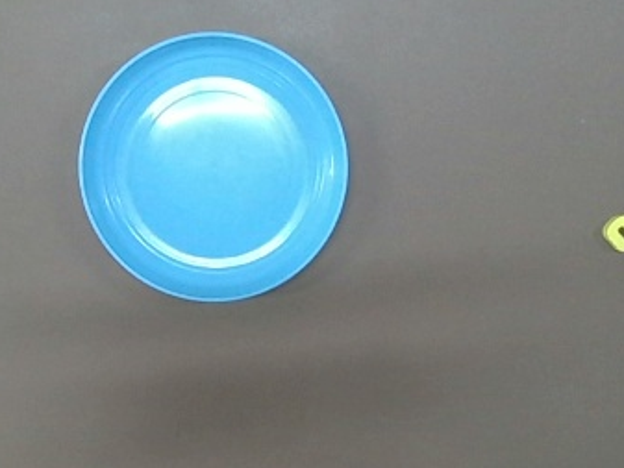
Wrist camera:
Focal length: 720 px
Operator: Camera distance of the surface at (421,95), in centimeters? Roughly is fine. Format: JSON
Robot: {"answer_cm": 55}
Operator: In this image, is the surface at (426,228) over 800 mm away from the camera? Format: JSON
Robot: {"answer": false}
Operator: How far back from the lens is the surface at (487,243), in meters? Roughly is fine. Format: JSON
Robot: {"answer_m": 0.57}
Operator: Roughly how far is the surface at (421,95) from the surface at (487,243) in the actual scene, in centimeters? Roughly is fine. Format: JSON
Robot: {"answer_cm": 12}
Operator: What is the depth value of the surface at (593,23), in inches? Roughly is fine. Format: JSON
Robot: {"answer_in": 22}
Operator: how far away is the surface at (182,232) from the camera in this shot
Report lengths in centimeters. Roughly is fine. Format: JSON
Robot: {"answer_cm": 54}
